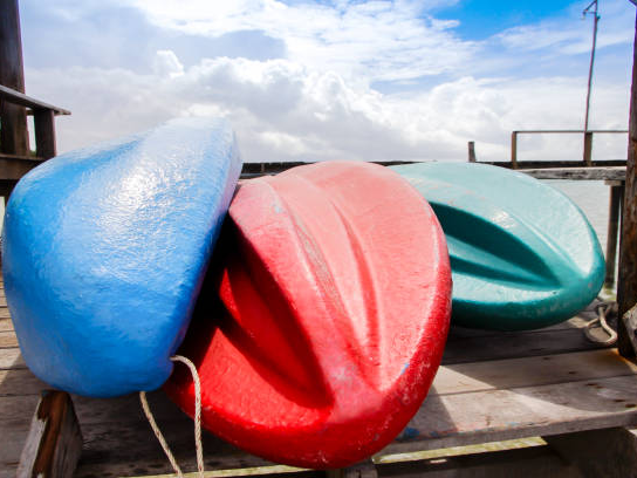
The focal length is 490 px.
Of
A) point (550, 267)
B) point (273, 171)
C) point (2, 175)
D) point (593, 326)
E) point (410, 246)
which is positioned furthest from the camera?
point (273, 171)

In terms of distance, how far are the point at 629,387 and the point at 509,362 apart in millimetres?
423

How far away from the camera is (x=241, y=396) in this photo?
3.90ft

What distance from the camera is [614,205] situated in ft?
21.4

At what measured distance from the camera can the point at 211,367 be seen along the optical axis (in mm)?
1287

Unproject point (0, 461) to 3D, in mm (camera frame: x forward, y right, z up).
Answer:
(1425, -917, -640)

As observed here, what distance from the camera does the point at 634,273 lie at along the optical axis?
1953 mm

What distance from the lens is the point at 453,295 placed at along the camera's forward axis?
2036 millimetres

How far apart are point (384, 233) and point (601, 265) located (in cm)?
105

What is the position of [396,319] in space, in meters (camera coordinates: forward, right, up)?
(1.24, 0.20, -0.20)

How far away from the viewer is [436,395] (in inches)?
67.3

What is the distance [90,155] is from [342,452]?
1.28 meters

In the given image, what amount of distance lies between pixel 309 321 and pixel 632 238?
1504 mm

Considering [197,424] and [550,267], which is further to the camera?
[550,267]

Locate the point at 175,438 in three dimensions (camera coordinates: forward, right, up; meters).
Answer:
(1.47, -0.43, -0.60)

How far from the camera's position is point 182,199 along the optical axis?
1397 mm

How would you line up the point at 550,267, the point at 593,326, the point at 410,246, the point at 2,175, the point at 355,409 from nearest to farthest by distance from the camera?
the point at 355,409 < the point at 410,246 < the point at 550,267 < the point at 593,326 < the point at 2,175

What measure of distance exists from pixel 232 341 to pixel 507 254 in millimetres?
1313

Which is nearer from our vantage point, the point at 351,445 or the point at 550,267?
the point at 351,445

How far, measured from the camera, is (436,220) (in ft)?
5.23

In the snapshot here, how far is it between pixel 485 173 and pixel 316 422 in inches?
77.7

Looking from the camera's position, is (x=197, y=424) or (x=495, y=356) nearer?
(x=197, y=424)

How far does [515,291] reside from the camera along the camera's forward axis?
1.98 m
